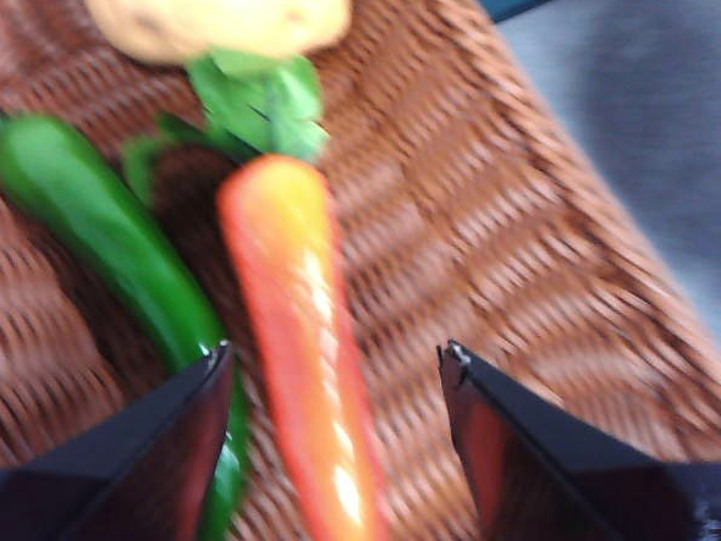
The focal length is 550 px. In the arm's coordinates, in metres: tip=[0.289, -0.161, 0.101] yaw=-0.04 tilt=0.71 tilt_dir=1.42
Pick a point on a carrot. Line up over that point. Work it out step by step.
Carrot: pixel (300, 335)
Where the gripper would land: (327, 400)
Offset right in the image ≈ -0.009 m
Offset up in the image ≈ 0.020 m
Image right, in the arm's axes = (cos(yaw), sin(yaw)) = (cos(-0.04), sin(-0.04)) = (0.999, -0.040)
Image up, in the arm's axes = (-sin(yaw), cos(yaw)) = (0.040, 0.999)
Move = offset right * image right + offset up * image up = -0.009 * (0.999, -0.040) + 0.020 * (0.040, 0.999) = (-0.008, 0.020) m
New position = tip + move = (0.289, -0.161) + (-0.008, 0.020) = (0.281, -0.141) m
Distance to move = sqrt((-0.008)^2 + 0.020^2) = 0.022 m
Already lined up (within 0.02 m)? 0.022 >= 0.02, so no
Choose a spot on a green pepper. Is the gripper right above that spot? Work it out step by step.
Green pepper: pixel (99, 236)
Where the gripper would land: (327, 400)
Offset right in the image ≈ -0.074 m
Offset up in the image ≈ 0.052 m
Image right, in the arm's axes = (cos(yaw), sin(yaw)) = (cos(-0.04), sin(-0.04)) = (0.999, -0.040)
Image up, in the arm's axes = (-sin(yaw), cos(yaw)) = (0.040, 0.999)
Move = offset right * image right + offset up * image up = -0.074 * (0.999, -0.040) + 0.052 * (0.040, 0.999) = (-0.072, 0.055) m
New position = tip + move = (0.289, -0.161) + (-0.072, 0.055) = (0.217, -0.106) m
Distance to move = sqrt((-0.072)^2 + 0.055^2) = 0.091 m
Lined up (within 0.02 m)? 0.091 >= 0.02, so no
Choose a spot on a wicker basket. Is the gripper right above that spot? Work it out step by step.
Wicker basket: pixel (489, 286)
Where the gripper would land: (327, 400)
Offset right in the image ≈ 0.063 m
Offset up in the image ≈ 0.044 m
Image right, in the arm's axes = (cos(yaw), sin(yaw)) = (cos(-0.04), sin(-0.04)) = (0.999, -0.040)
Image up, in the arm's axes = (-sin(yaw), cos(yaw)) = (0.040, 0.999)
Move = offset right * image right + offset up * image up = 0.063 * (0.999, -0.040) + 0.044 * (0.040, 0.999) = (0.065, 0.041) m
New position = tip + move = (0.289, -0.161) + (0.065, 0.041) = (0.354, -0.120) m
Distance to move = sqrt(0.065^2 + 0.041^2) = 0.077 m
Lined up (within 0.02 m)? 0.077 >= 0.02, so no
